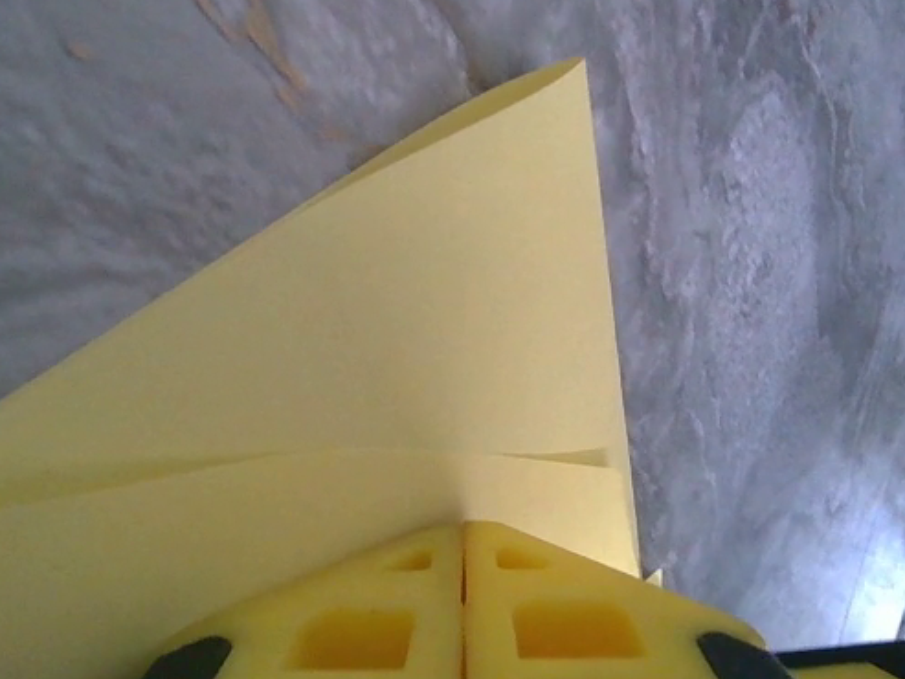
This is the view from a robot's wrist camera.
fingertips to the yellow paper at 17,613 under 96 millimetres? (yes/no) yes
